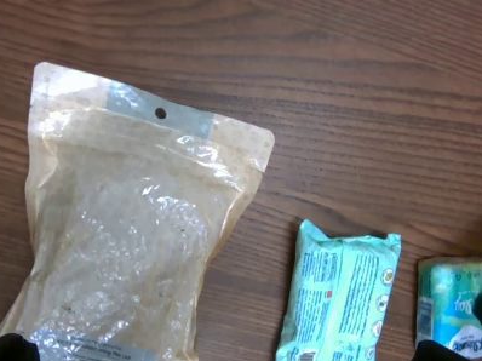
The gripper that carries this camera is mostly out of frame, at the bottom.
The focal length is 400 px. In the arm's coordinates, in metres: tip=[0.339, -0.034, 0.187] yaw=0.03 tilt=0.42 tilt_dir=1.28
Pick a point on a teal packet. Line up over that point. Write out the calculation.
Teal packet: at (345, 265)
Spot straight below the gripper: (181, 257)
Error right in the image ≈ 0.115 m
Error up in the image ≈ -0.007 m
Image right, in the arm's axes = (cos(yaw), sin(yaw)) = (cos(0.03), sin(0.03)) = (1.000, 0.030)
Image up, in the arm's axes = (-sin(yaw), cos(yaw)) = (-0.030, 1.000)
Move = error right * image right + error up * image up = 0.115 * (1.000, 0.030) + (-0.007) * (-0.030, 1.000) = (0.115, -0.004) m
Target = tip + move = (0.339, -0.034) + (0.115, -0.004) = (0.454, -0.038) m
Length of the move = sqrt(0.115^2 + (-0.004)^2) = 0.115 m
Lined up already (within 0.02 m)? 0.115 >= 0.02, so no
